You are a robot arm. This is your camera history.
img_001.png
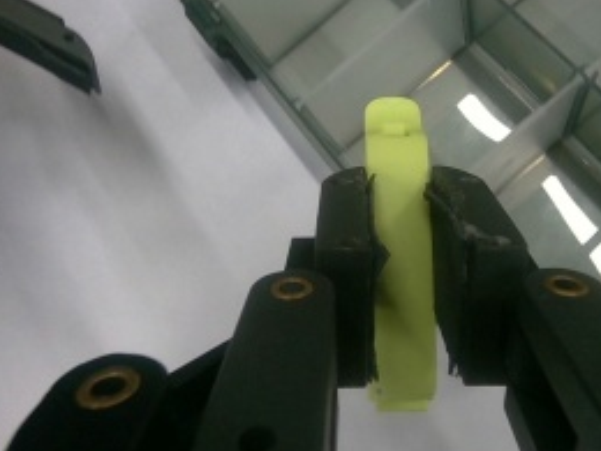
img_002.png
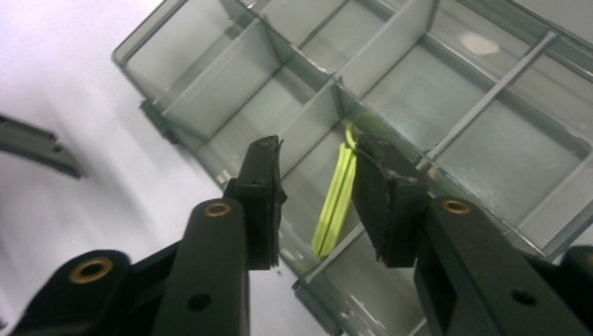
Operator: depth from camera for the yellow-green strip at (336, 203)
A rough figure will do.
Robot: Approx. 15 centimetres
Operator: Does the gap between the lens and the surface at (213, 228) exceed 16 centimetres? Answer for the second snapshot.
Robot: No
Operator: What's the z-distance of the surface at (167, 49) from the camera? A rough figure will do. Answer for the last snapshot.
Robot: Approx. 20 centimetres
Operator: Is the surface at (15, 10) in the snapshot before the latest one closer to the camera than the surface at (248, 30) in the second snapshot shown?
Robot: No
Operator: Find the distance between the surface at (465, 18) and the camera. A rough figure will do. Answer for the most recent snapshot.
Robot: Approx. 16 centimetres
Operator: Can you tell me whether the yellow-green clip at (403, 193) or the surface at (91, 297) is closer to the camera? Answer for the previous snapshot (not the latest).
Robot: The yellow-green clip at (403, 193)
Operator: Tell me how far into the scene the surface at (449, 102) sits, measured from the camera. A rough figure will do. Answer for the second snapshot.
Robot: Approx. 15 centimetres
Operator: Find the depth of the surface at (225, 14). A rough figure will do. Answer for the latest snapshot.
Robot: Approx. 20 centimetres
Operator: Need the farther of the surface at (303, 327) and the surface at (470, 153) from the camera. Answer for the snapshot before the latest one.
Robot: The surface at (470, 153)
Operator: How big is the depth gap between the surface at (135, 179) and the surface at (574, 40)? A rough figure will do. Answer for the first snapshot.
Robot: Approx. 6 centimetres
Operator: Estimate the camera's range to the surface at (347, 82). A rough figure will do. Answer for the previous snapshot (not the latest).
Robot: Approx. 15 centimetres
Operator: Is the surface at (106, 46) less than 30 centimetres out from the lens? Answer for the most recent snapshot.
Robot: Yes
